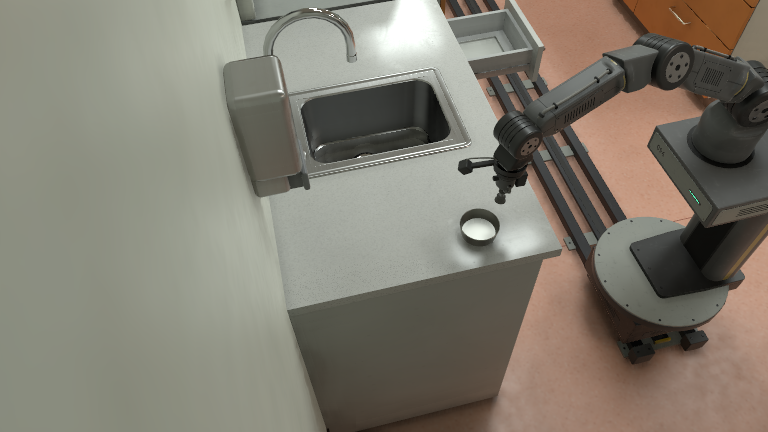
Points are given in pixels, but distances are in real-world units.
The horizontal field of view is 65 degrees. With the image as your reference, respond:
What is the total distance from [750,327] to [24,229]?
2.467 m

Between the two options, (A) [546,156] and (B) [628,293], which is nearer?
(B) [628,293]

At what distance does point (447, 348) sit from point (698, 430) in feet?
3.178

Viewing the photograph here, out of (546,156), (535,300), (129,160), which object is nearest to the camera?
(129,160)

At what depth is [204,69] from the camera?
0.737 metres

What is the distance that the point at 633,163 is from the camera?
104.18 inches

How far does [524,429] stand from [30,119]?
1991 mm

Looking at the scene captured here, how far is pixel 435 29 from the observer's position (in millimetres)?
1832

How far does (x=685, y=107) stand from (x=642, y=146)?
0.360 m

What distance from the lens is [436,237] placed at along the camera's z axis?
1.371 metres

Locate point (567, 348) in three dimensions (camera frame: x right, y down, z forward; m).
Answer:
(0.650, 0.469, 2.136)

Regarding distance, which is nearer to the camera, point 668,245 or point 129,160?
point 129,160

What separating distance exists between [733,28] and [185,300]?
2.730m

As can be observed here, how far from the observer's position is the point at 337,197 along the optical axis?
1.449 m

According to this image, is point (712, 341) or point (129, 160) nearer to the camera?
point (129, 160)

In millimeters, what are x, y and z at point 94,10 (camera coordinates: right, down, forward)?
(-155, -110, 323)

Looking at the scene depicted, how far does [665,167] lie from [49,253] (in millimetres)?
1621

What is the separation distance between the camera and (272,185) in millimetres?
1066

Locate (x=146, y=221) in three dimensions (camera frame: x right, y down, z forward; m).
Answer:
(-0.133, 0.003, 0.338)

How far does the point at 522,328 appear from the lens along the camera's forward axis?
2.188 meters

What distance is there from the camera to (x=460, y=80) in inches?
66.51

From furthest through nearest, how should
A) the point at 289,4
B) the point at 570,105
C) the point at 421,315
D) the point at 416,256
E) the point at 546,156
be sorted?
the point at 546,156 → the point at 289,4 → the point at 421,315 → the point at 416,256 → the point at 570,105

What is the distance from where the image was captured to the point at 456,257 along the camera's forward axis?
133.7cm
